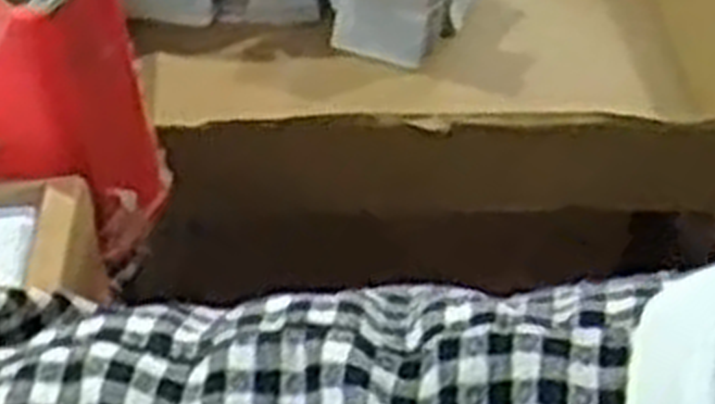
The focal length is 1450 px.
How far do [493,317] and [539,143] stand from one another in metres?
0.45

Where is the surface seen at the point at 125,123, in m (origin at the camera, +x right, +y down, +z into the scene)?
(-0.075, -0.025, 0.467)

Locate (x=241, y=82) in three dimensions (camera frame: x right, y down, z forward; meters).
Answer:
(-0.064, -0.066, 0.796)

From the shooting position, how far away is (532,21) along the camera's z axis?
2.825 ft

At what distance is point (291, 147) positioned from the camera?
27.50 inches

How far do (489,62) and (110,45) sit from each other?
0.41m

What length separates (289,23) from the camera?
85.2 centimetres

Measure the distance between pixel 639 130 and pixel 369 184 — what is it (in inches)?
5.19

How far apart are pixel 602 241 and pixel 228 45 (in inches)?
9.70

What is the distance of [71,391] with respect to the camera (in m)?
0.27

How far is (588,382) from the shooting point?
24.3 centimetres

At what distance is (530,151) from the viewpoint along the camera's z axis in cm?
70.4

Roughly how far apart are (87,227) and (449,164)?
0.938 feet

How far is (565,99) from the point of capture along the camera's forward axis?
2.650 ft

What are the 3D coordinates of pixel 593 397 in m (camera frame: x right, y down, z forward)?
(0.038, 0.032, 0.240)

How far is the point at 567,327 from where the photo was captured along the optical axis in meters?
0.25

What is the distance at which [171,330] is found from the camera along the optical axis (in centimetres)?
27.9
